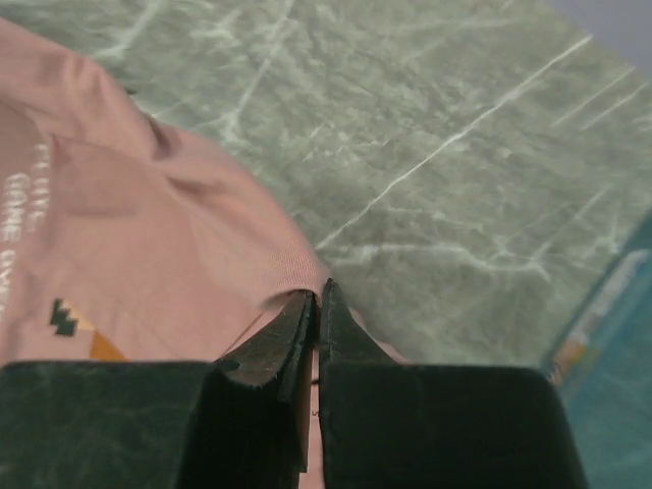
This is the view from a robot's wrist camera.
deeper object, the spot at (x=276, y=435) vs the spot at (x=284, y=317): The spot at (x=284, y=317).
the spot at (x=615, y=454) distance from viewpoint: 31 centimeters.
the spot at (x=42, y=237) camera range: 30 centimeters.
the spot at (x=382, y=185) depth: 33 centimeters.
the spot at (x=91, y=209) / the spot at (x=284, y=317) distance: 26 centimeters.
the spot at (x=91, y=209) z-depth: 30 centimeters.
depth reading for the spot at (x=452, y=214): 33 centimeters.
